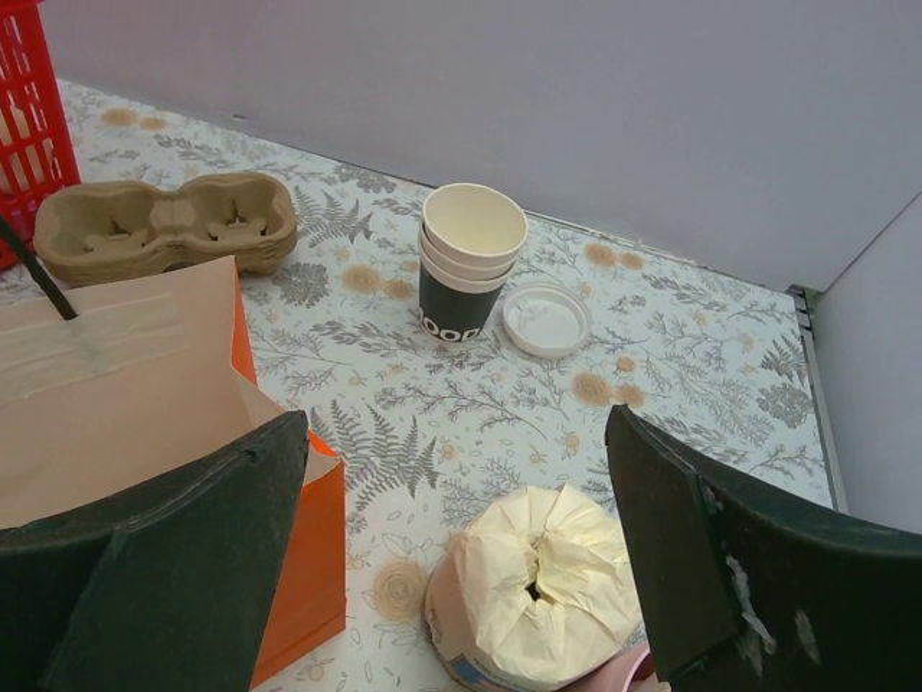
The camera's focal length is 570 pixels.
How far must the end effector move forward until its tips are level with the dark paper cup at 455,306 in centimeters? No need to be exact. ~27cm
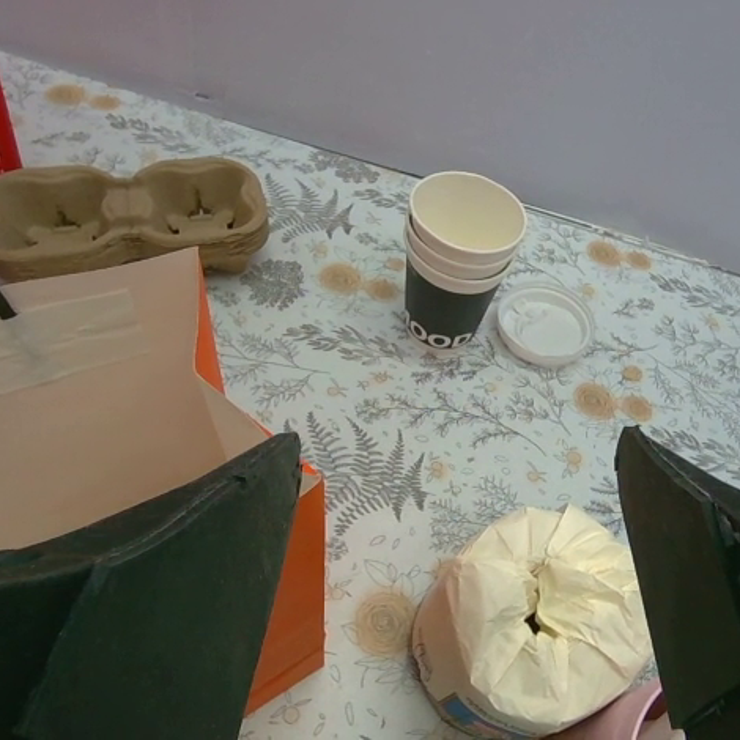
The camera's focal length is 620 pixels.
How far must the end effector move forward until its tips are level with the dark paper cup at 447,307 in centimeters? No need to be exact. ~27cm
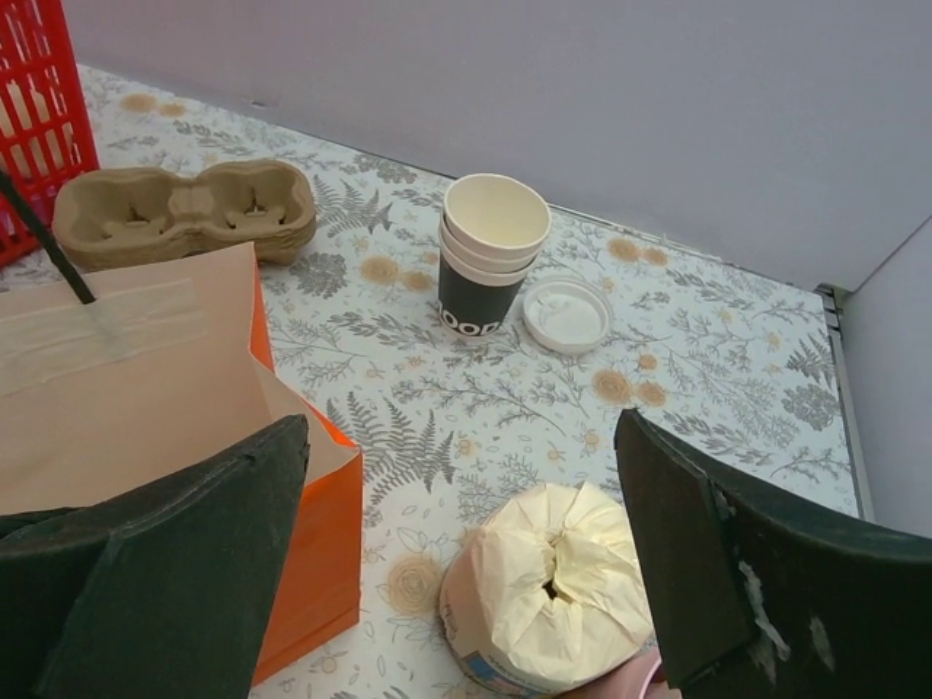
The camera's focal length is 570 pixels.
How far must the end effector move forward until its tips are level with the dark paper cup at 476,297 in centimeters? No need to be exact. ~28cm
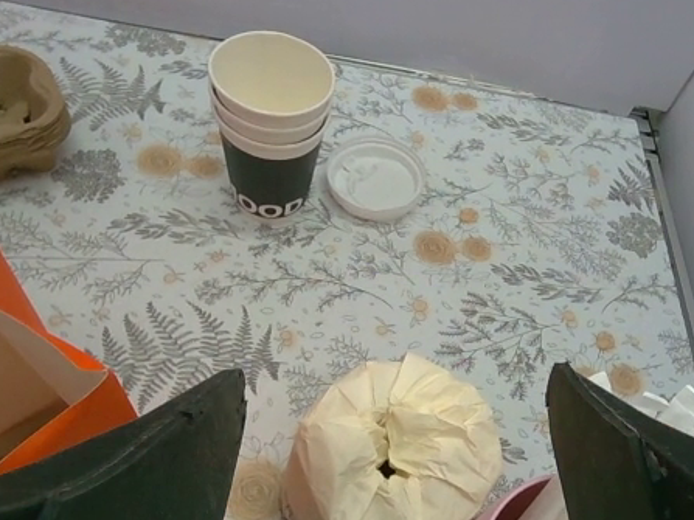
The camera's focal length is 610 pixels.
How far must the end effector move forward until its tips are level with the orange bag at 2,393 in centimeters? No need to be exact. ~8cm
